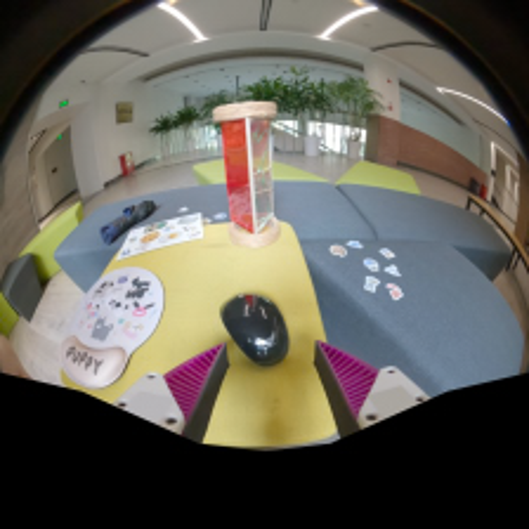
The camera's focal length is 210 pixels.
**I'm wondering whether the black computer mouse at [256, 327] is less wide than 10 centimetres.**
yes

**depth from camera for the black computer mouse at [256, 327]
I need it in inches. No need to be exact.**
8 inches

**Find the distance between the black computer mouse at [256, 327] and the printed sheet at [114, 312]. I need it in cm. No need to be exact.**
23 centimetres

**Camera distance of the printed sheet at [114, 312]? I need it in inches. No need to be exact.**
10 inches

